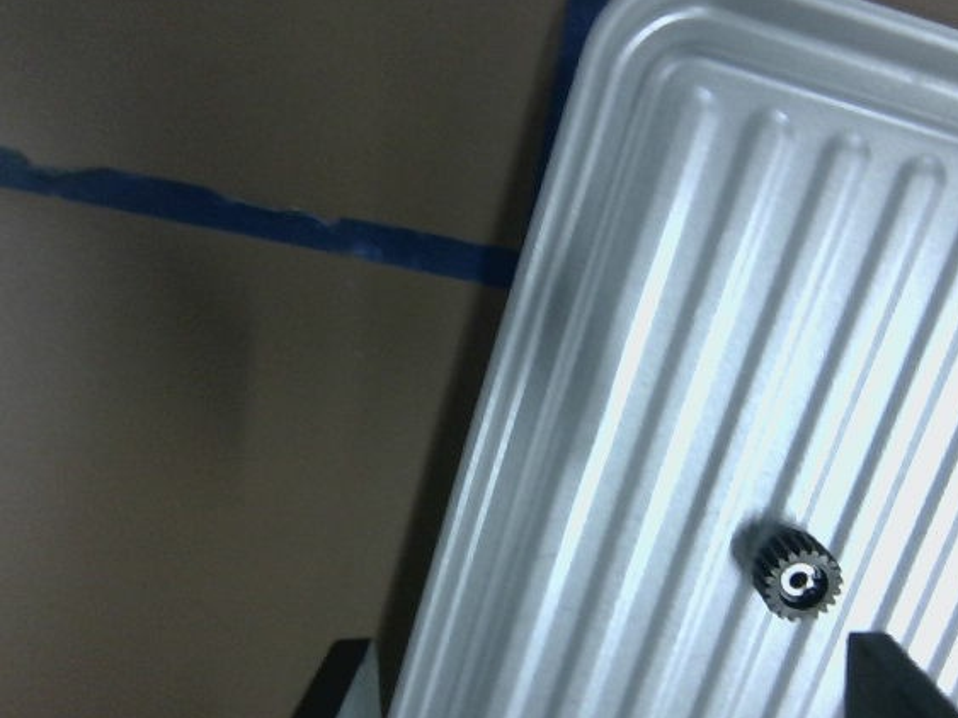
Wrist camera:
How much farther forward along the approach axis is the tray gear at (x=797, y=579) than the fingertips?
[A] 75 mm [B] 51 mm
B
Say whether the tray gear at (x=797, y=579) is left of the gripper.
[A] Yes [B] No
B
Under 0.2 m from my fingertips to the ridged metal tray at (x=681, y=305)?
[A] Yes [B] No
A
